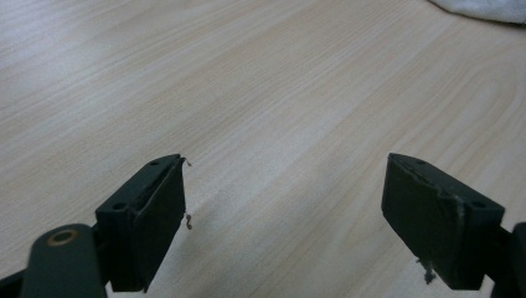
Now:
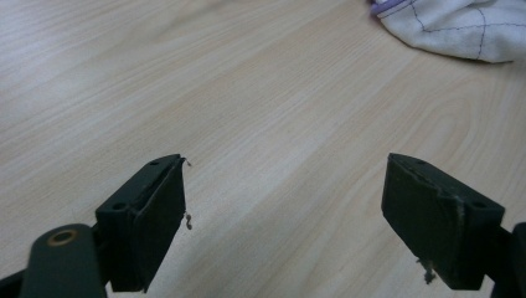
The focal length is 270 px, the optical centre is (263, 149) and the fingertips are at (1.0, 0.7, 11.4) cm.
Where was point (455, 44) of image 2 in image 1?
[500, 6]
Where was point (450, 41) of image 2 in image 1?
[495, 3]
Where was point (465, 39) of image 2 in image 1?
[511, 0]
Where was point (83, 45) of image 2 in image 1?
[103, 14]
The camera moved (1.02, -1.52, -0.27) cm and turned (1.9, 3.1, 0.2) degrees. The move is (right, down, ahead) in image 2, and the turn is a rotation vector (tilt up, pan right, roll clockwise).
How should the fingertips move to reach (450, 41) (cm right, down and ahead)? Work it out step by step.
Match in image 1: (495, 3)
Lens distortion: small
Corrected for the turn = (495, 3) rotated by (-1.9, -3.1, -0.2) degrees = (467, 20)
Disparity in y = 20 − 41 = -21 px
Pixels from centre = 20 − 149 = -129 px
Depth = (focal length × move down − pixels from centre × move ahead) ÷ disparity = (270 × (-1.52) − (-129) × (-0.27)) ÷ (-21) = (-410.4 − 34.83) ÷ (-21) = -445.23 ÷ (-21) = 21.2 cm
Right of the camera ≈ 14.9 cm
Down from the camera ≈ -8.5 cm
Offset = (right, down, depth) − fingertips = (14.9, -8.5, 21.2) − (1.0, 0.7, 11.4) = (13.9, -9.2, 9.8) cm
Between the fingers? no
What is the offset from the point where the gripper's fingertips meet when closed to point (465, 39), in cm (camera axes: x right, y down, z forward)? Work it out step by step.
Match in image 1: (511, 0)
Lens distortion: small, but the shift is too small to rely on once the turn is undone
Depth by eye ≈ 21.1 cm
Right of the camera ≈ 16.0 cm
Down from the camera ≈ -8.7 cm
Offset = (right, down, depth) − fingertips = (16.0, -8.7, 21.1) − (1.0, 0.7, 11.4) = (15.0, -9.4, 9.7) cm
Between the fingers? no
